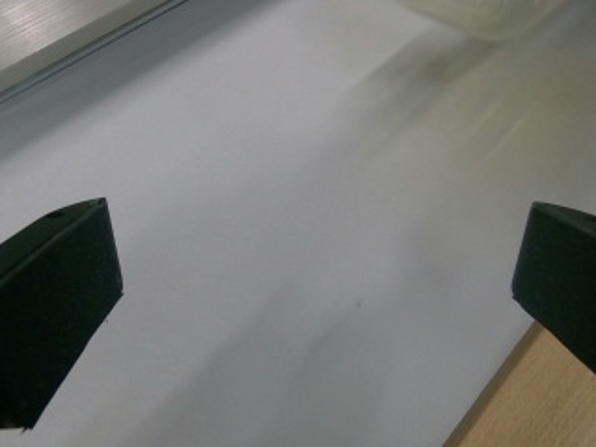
So how far away from us is the spot at (103, 146) in this picture? [cm] Round it. Spell it out.
Answer:
Nineteen centimetres
Looking at this photo, what's the depth of the spot at (310, 257)? [cm] Round it. Spell it out.
Answer:
Fifteen centimetres
what is distance of the spot at (537, 73) to the camera
[cm] Round it. Spell it out.
Answer:
Twenty centimetres
What's the camera depth reading for the spot at (213, 192)? [cm] Round it. Spell it out.
Answer:
Seventeen centimetres
